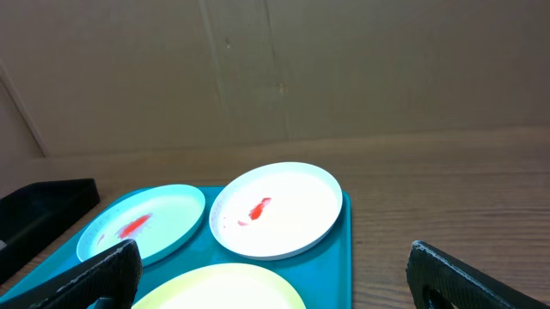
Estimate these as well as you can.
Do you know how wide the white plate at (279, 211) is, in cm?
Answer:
18.2 cm
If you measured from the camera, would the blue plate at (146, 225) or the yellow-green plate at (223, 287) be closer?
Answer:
the yellow-green plate
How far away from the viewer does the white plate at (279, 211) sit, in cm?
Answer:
40.0 cm
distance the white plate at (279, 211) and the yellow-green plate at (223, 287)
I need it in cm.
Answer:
13.4 cm
